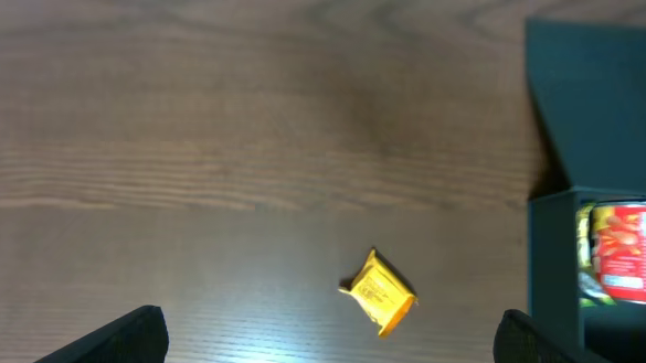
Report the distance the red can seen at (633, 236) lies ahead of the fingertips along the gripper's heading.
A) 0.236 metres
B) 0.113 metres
A) 0.236 metres
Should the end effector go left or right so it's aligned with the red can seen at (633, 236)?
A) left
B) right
B) right
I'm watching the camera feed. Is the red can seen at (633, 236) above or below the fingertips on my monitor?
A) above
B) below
A) above
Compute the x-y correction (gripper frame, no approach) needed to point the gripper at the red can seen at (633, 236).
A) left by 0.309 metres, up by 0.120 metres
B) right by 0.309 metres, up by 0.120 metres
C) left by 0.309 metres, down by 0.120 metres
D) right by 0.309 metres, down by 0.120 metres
D) right by 0.309 metres, down by 0.120 metres
